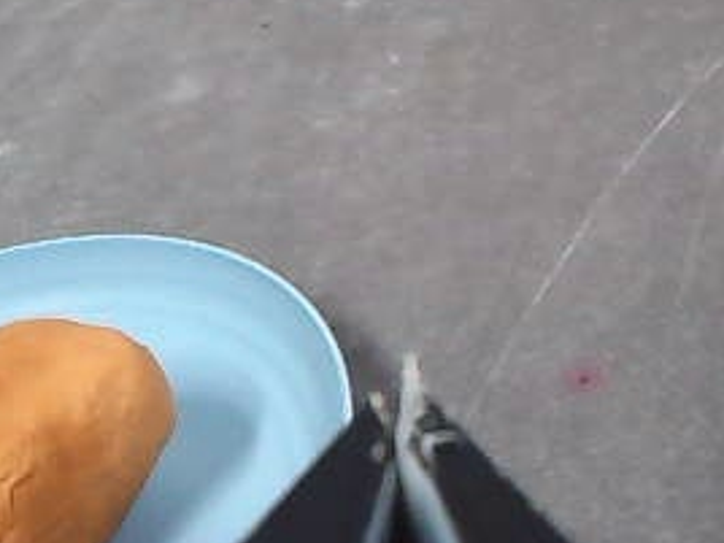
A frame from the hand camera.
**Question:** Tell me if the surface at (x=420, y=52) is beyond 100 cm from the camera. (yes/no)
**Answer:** No.

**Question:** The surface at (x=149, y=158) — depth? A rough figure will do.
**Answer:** 45 cm.

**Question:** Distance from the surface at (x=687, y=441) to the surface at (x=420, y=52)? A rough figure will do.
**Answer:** 23 cm.

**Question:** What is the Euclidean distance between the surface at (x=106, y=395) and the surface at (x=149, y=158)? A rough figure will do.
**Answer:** 19 cm.

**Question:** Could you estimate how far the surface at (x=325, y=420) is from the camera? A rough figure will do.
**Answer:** 30 cm.

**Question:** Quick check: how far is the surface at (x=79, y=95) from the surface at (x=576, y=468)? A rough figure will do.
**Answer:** 30 cm.

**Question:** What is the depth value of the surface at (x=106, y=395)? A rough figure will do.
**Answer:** 27 cm.

